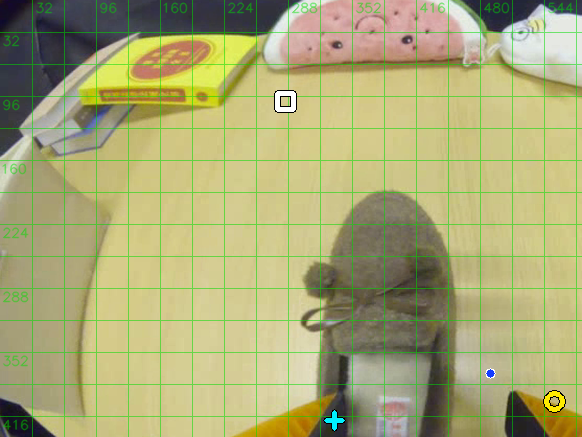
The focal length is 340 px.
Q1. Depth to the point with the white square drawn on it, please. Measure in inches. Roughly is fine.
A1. 16

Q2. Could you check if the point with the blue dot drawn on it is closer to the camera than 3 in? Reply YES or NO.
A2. NO

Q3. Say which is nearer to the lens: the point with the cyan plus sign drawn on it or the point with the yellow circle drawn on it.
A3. point with the cyan plus sign drawn on it

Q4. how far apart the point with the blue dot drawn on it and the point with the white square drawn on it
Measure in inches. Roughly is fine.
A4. 16

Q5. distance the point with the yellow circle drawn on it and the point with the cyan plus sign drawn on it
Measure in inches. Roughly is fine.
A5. 7

